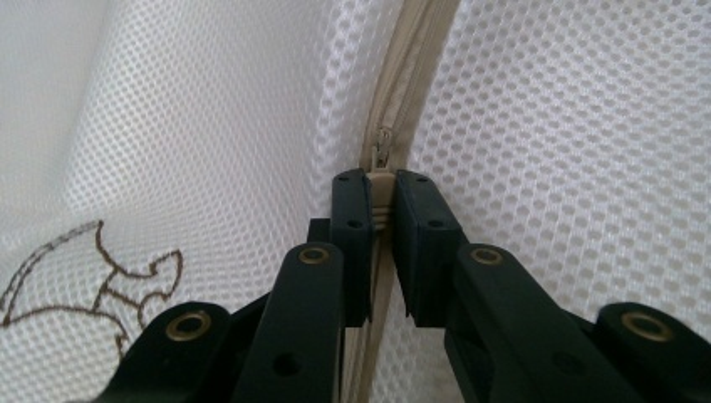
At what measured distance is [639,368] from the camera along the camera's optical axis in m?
0.051

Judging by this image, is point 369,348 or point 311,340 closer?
point 311,340

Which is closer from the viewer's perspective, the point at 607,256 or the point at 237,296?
the point at 607,256

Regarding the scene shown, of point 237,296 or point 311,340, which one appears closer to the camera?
point 311,340

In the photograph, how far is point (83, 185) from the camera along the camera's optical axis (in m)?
0.186

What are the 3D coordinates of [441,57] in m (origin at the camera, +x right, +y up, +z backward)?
(0.026, 0.044, -0.110)

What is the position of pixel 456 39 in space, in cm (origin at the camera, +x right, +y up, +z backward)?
(3.2, 5.0, -11.3)

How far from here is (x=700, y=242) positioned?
108 millimetres

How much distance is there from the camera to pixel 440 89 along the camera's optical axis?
0.111 m

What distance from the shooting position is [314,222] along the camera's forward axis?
0.093 meters

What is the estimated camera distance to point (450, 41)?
0.366 feet

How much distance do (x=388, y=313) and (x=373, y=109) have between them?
0.193 ft

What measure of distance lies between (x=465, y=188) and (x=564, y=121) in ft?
0.146

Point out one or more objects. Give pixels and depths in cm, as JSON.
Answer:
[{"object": "beige zipper tape", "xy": [420, 51], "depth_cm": 10.6}, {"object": "metal slider", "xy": [383, 146], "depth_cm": 10.6}]

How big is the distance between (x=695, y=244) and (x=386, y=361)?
9.9cm

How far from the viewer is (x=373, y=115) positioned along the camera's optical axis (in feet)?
0.346

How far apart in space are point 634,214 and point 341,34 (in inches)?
4.17

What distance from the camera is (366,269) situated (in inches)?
3.06
